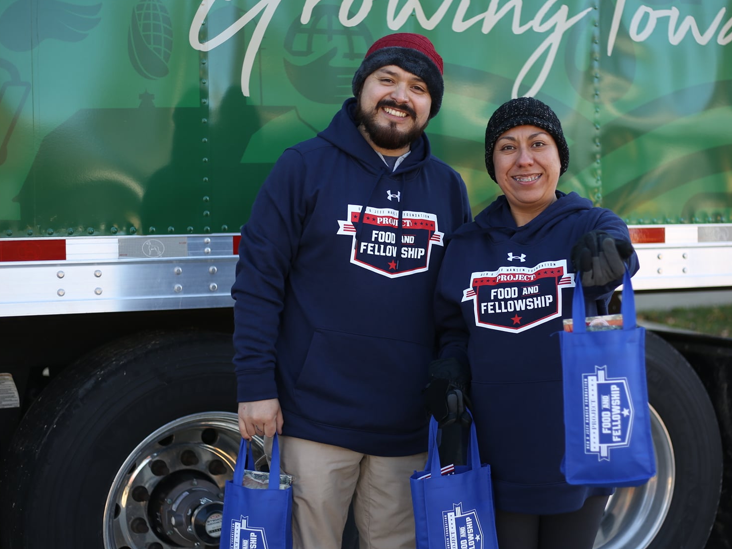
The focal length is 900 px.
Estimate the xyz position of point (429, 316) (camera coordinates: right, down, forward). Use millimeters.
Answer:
(186, 121, 2609)

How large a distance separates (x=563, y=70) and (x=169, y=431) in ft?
6.19

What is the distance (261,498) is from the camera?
242cm

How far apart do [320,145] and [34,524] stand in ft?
4.85

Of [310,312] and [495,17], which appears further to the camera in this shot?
[495,17]

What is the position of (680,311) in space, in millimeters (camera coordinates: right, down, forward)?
(4012, 472, 11270)

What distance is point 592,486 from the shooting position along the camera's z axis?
232 cm

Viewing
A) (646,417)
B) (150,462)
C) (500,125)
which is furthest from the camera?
(150,462)

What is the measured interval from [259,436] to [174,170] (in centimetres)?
89

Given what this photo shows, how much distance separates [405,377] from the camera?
101 inches

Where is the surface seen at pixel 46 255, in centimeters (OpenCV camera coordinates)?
(-97, -6, 280)

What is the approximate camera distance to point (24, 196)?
2.77 meters

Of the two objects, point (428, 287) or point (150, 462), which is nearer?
point (428, 287)

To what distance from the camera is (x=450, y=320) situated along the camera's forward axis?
254 cm

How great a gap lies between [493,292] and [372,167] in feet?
1.73

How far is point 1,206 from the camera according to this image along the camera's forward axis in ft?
9.03

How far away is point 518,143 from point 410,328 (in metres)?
0.60

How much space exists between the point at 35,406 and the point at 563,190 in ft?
6.52

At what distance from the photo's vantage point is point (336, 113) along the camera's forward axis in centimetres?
278

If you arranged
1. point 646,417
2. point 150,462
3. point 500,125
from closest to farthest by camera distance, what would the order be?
1. point 646,417
2. point 500,125
3. point 150,462

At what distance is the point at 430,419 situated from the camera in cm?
243

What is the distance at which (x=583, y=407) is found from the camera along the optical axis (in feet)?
6.98

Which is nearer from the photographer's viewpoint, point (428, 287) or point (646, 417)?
point (646, 417)
